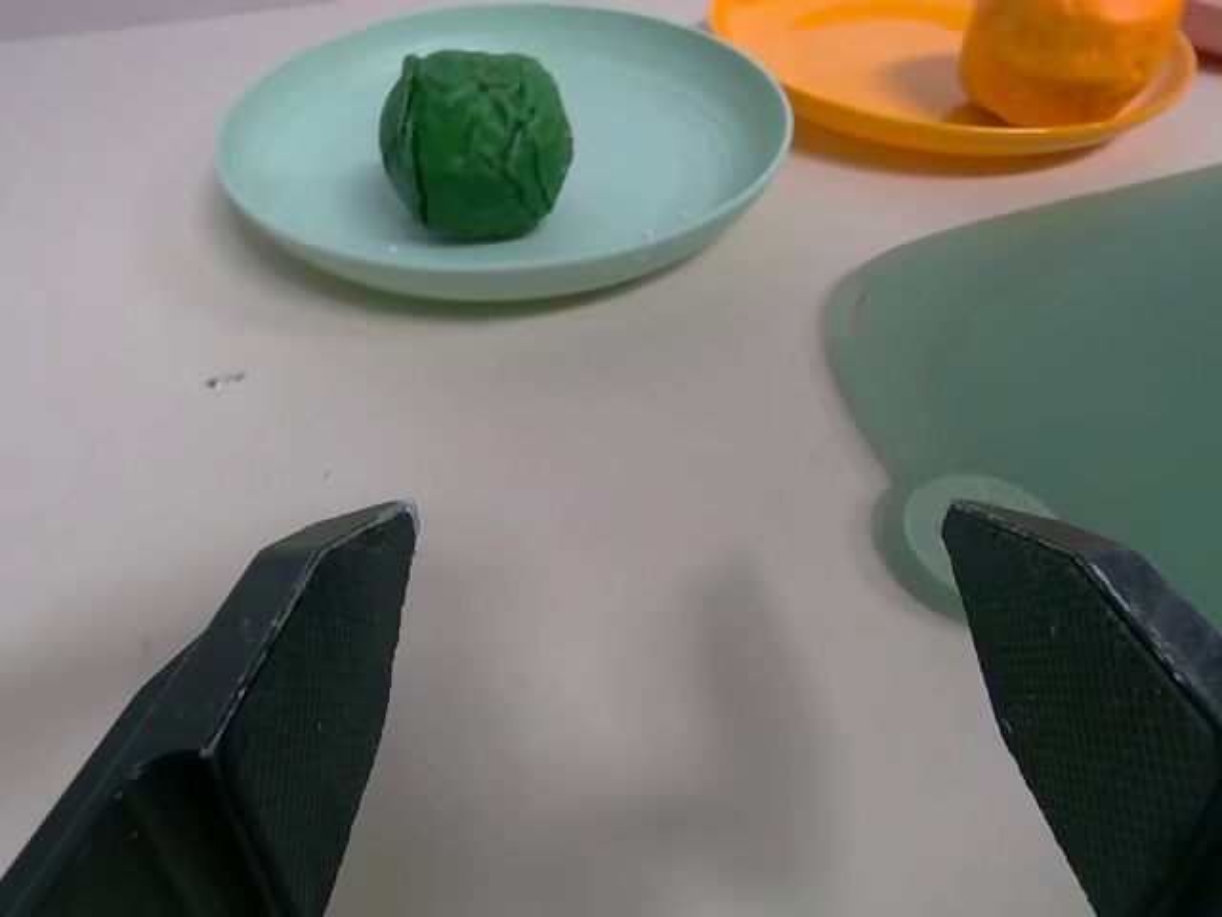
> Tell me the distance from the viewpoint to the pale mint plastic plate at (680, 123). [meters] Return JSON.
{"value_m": 0.292}
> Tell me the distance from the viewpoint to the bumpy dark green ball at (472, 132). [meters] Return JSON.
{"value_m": 0.218}
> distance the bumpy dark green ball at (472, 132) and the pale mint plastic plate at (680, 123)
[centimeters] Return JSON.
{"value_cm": 10.6}
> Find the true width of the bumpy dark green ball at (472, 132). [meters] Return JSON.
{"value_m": 0.058}
